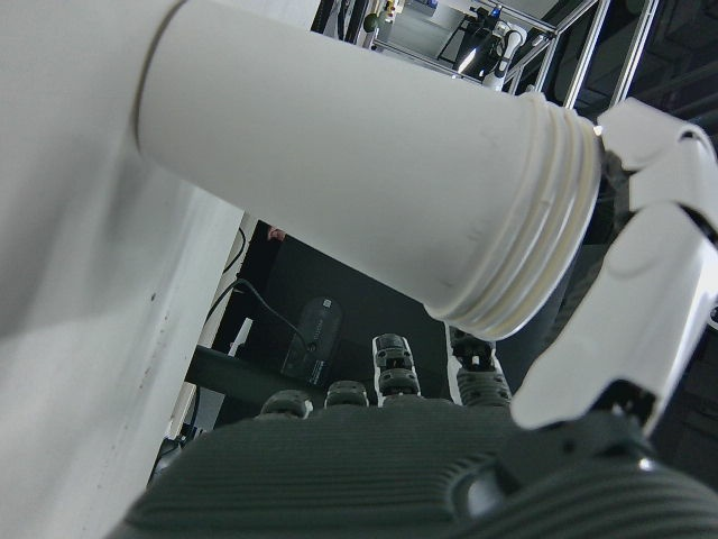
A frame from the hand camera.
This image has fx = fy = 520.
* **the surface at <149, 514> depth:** 7.3 cm
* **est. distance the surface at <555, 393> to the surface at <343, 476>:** 3.3 cm
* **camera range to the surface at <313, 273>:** 57.9 cm
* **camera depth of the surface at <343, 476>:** 7.6 cm
